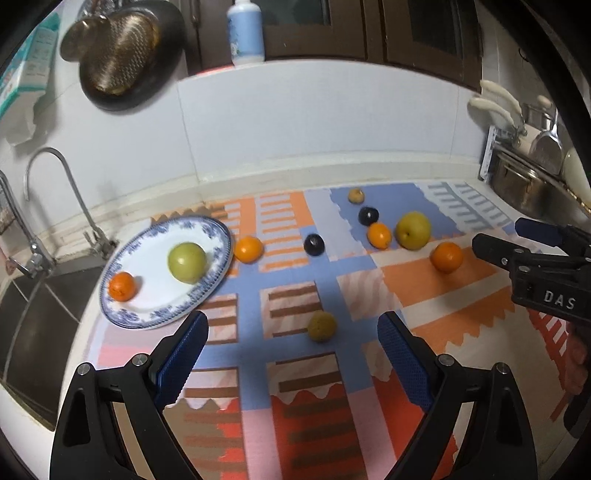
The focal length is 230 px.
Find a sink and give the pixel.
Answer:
(33, 318)

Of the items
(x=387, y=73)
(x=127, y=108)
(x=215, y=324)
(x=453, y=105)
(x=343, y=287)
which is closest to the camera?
(x=215, y=324)

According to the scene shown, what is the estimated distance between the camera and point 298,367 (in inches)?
6.94

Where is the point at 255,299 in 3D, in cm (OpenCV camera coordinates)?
(-4.0, 5.2, 23.7)

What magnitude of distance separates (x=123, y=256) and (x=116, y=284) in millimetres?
101

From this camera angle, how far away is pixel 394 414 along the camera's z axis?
5.23 inches

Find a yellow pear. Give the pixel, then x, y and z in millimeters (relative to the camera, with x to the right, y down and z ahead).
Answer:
[413, 230], at (148, -26, 252)

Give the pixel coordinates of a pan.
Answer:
[122,63]

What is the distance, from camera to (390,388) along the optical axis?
0.151 metres

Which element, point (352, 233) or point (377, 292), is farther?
point (352, 233)

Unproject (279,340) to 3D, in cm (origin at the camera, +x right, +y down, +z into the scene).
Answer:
(-1.3, 8.3, 19.9)

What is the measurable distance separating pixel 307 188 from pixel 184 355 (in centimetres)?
37.9

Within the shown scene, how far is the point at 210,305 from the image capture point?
0.233 metres

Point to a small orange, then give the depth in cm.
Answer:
(121, 285), 22.2 cm

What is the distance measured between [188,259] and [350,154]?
0.352 meters

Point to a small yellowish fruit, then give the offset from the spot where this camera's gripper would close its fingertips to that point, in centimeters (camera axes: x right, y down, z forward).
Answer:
[322,325], offset (2.6, 2.9, 5.5)

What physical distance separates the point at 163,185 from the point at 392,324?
45.2 centimetres

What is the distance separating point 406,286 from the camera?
230mm

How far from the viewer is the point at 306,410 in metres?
0.147

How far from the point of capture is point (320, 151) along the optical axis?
402 millimetres

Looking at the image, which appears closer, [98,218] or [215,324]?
[215,324]

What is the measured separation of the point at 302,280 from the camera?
0.252 metres

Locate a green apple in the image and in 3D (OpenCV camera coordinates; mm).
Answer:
(187, 262), at (-117, 13, 232)
